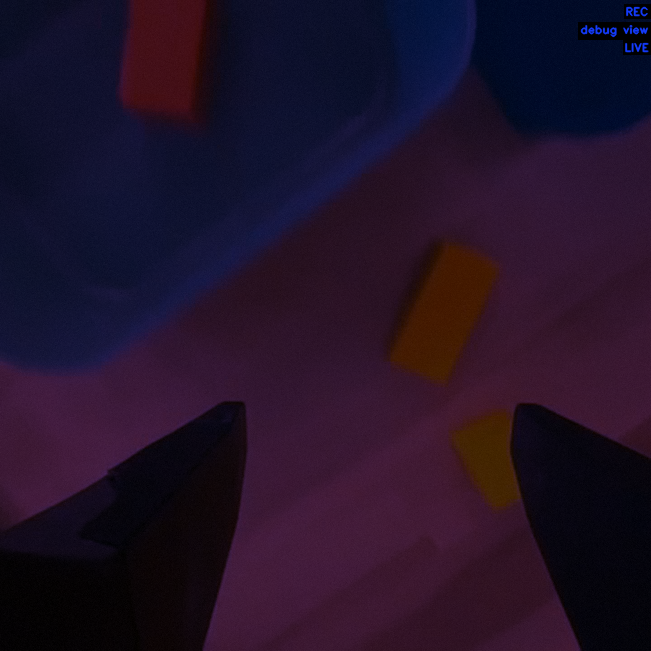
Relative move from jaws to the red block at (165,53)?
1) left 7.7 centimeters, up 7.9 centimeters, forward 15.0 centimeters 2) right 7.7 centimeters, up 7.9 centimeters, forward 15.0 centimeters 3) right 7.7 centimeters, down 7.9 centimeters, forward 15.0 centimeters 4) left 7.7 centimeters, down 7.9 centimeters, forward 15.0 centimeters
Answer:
1
